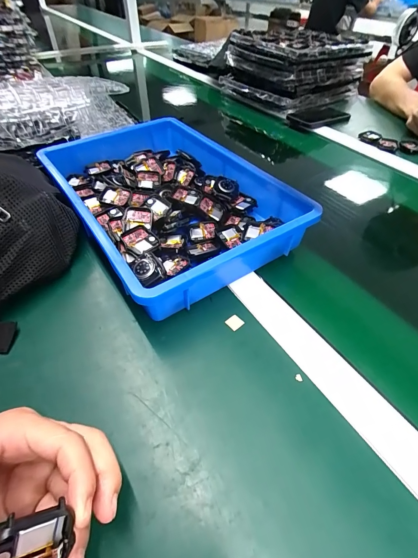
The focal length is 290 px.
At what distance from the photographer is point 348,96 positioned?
844mm

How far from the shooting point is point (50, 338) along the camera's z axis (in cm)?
31.3

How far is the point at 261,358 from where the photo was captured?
29.4 centimetres

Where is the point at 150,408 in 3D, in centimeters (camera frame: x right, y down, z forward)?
(-5.2, 11.5, 26.0)

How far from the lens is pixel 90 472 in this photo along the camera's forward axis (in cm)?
17.1

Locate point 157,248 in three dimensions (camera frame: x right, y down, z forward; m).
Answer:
(-0.063, -0.038, 0.362)

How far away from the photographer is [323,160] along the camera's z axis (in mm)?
961

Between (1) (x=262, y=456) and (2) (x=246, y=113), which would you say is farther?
(2) (x=246, y=113)

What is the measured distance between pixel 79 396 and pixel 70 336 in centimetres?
7.1

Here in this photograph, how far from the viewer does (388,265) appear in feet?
3.031

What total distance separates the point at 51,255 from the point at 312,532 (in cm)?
35.8

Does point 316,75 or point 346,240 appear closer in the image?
point 316,75

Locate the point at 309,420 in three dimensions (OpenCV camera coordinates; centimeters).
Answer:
(8.5, 12.0, 24.9)

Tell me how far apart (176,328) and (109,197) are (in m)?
0.236

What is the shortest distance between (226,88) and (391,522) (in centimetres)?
97.5

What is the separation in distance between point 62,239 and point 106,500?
286 mm

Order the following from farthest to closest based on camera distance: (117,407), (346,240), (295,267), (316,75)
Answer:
(346,240), (316,75), (295,267), (117,407)

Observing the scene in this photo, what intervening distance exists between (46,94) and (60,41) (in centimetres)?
222.2

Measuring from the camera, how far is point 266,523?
204mm

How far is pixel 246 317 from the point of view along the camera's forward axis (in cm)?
32.6

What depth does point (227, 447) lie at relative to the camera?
23.8 centimetres

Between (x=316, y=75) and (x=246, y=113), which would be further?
(x=246, y=113)

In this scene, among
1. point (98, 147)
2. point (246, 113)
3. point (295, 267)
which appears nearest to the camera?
point (295, 267)
